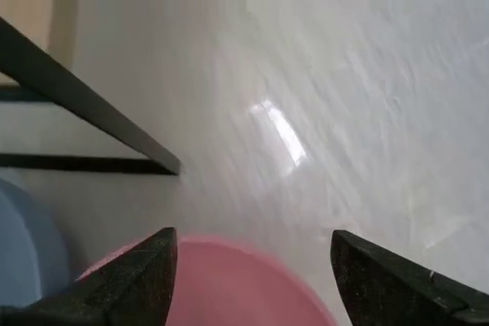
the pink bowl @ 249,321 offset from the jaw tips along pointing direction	0.072 m
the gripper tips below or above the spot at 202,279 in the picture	above
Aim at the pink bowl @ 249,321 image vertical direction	down
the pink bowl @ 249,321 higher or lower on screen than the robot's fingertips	lower
